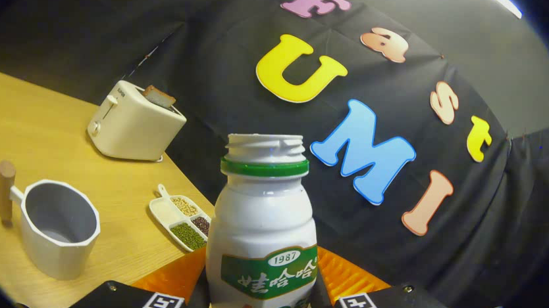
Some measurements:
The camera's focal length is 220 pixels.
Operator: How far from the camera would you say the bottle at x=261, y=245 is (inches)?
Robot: 3.0 inches
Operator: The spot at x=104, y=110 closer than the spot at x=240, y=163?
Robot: No
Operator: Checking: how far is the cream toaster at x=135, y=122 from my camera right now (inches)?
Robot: 14.8 inches
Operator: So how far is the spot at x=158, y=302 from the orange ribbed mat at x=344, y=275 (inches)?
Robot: 3.6 inches
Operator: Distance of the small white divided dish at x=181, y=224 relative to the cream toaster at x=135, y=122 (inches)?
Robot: 10.1 inches
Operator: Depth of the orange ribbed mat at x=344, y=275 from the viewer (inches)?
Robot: 3.6 inches
